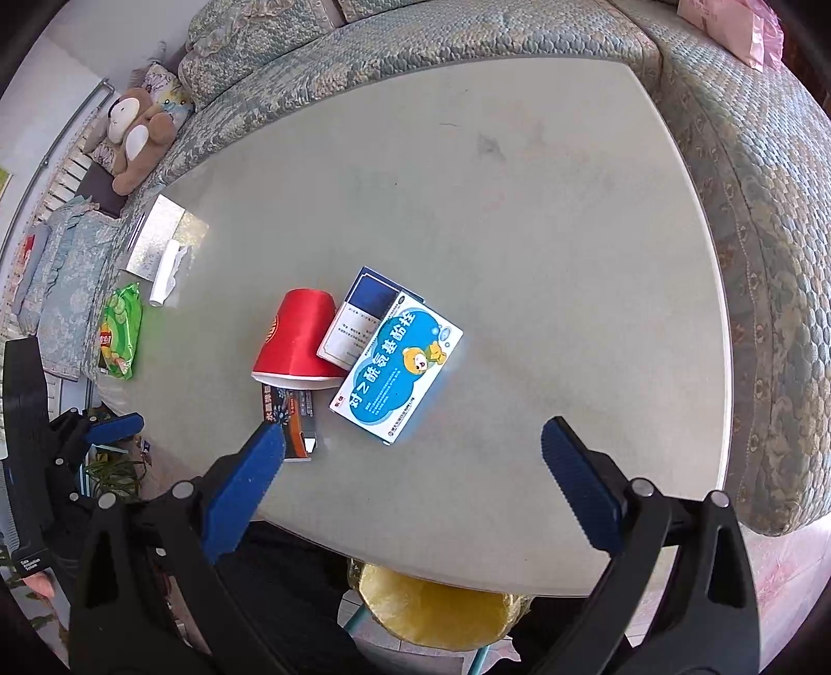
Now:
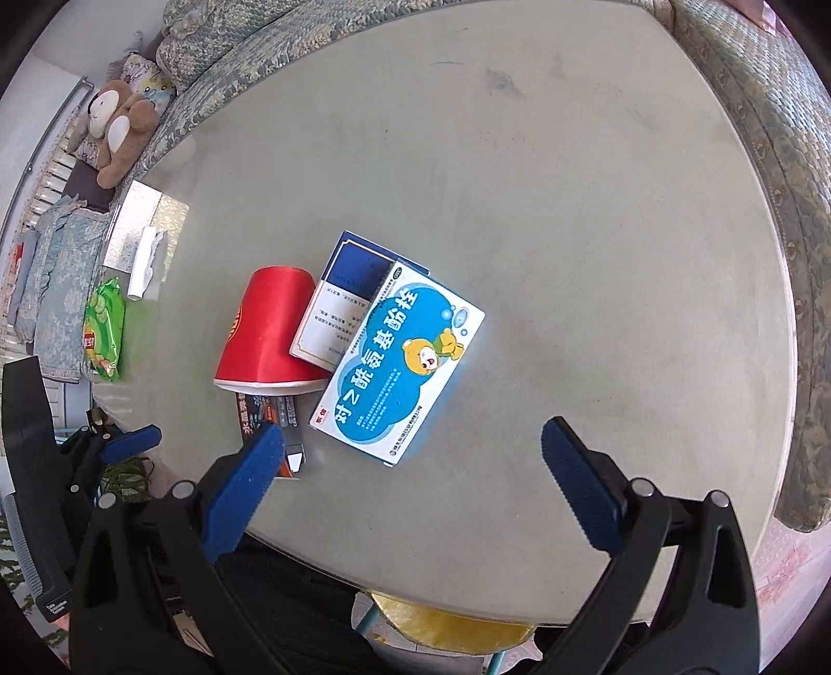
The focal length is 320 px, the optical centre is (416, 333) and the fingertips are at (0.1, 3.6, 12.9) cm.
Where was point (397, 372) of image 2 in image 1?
[397, 370]
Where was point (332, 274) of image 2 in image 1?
[353, 298]
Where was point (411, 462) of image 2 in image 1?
[405, 442]
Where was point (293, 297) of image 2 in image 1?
[320, 313]
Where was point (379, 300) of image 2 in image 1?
[387, 319]
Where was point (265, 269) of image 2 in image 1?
[298, 290]
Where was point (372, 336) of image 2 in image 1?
[381, 344]
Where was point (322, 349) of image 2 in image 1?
[342, 353]
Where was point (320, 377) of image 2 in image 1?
[338, 375]
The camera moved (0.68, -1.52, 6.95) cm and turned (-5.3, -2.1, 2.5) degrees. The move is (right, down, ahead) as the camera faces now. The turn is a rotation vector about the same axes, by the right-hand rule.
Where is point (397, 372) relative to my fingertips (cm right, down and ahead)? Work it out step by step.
In image 1: (397, 370)
Lens distortion: small
With the camera's turn undone = (397, 370) rotated by (5.3, 2.1, -2.5) degrees = (410, 341)
Disparity in y = 341 - 372 = -31 px
Pixels from centre = 341 - 333 = 8 px
Depth = (focal length · move down - pixels from centre · move ahead) / disparity = (320 · (-1.52) - 8 · 6.95) / (-31) = (-486.4 - 55.6) / (-31) = -542 / (-31) = 17.5 cm
Right of the camera = (x - centre x) · depth / focal length = (397 - 416) · 17.5 / 320 = -1.0 cm
Down from the camera = (y - centre y) · depth / focal length = (372 - 333) · 17.5 / 320 = 2.1 cm
Offset = (right, down, depth) - fingertips = (-1.0, 2.1, 17.5) - (0.1, 3.6, 12.9) = (-1.1, -1.5, 4.6) cm
Between the fingers? no
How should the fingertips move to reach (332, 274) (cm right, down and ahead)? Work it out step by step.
In image 1: (353, 298)
Lens distortion: small
With the camera's turn undone = (353, 298) rotated by (5.3, 2.1, -2.5) degrees = (362, 271)
Disparity in x = 362 - 332 = 30 px
Pixels from centre = 362 - 416 = -54 px
Depth = (focal length · move right - pixels from centre · move ahead) / disparity = (320 · 0.68 - (-54) · 6.95) / 30 = (217.6 - (-375.3)) / 30 = 592.9 / 30 = 19.8 cm
Right of the camera ≈ -5.4 cm
Down from the camera ≈ -3.8 cm
Offset = (right, down, depth) - fingertips = (-5.4, -3.8, 19.8) - (0.1, 3.6, 12.9) = (-5.5, -7.4, 6.9) cm
Between the fingers? no
